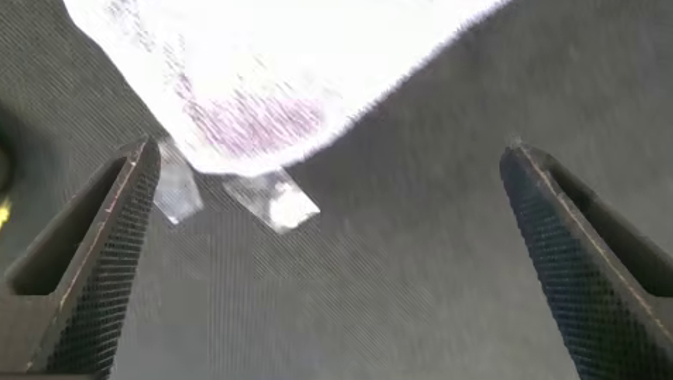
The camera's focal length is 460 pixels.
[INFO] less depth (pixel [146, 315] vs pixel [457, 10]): pixel [457, 10]
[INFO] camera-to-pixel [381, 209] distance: 0.17 m
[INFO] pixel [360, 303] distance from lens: 0.19 m
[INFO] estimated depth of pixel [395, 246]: 0.17 m
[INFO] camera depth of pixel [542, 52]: 0.14 m
